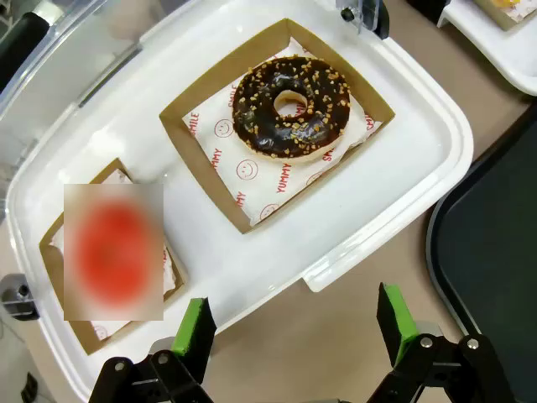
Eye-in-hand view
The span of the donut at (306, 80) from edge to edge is 3.5 inches.
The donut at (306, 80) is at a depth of 8.5 inches.
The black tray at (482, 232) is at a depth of 8.2 inches.
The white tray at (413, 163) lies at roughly 8.7 inches from the camera.
